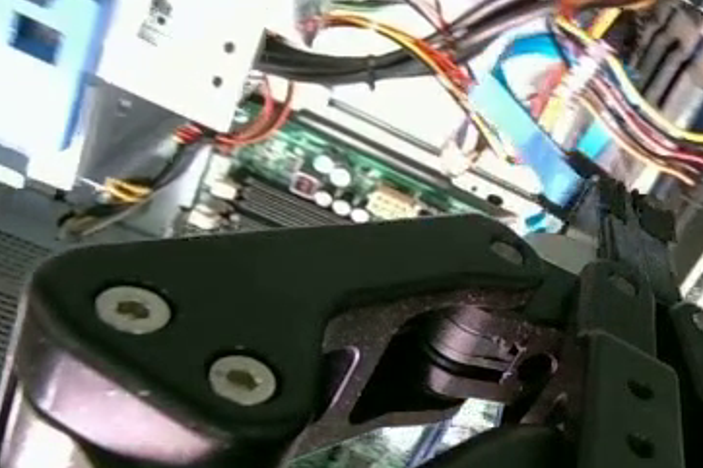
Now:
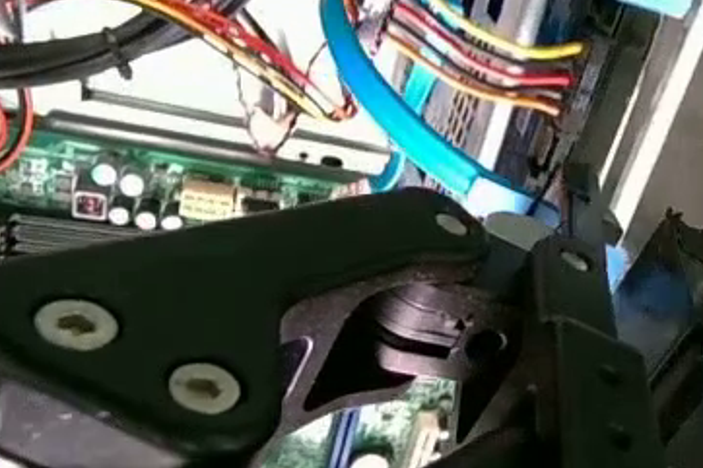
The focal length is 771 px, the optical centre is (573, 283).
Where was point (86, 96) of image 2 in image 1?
[330, 103]
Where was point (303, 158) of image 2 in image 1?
[473, 190]
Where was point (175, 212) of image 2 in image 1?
[363, 207]
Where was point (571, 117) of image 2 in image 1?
[701, 189]
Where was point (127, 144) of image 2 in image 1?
[346, 146]
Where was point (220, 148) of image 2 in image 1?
[412, 167]
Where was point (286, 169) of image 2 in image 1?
[457, 196]
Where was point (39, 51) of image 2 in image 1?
[317, 60]
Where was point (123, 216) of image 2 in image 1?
[326, 200]
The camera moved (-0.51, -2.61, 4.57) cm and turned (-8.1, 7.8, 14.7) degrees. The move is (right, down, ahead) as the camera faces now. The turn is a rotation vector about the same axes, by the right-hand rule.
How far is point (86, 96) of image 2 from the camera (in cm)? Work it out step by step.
Match in image 1: (330, 103)
Lens distortion: too large to triangulate
Estimated depth ~ 28.4 cm
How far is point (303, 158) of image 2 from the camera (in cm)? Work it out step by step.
Match in image 1: (473, 190)
Lens distortion: small
Without the rotation = (473, 190) rotated by (8.1, -7.8, -14.7) degrees = (324, 118)
Shift in y = 118 - 158 = -40 px
Pixels from centre = 118 - 283 = -165 px
Depth = (focal length * move down - pixels from centre * move ahead) / shift = (771 * (-2.61) - (-165) * 4.57) / (-40) = (-2012.31 - (-754.05)) / (-40) = -1258.26 / (-40) = 31.5 cm
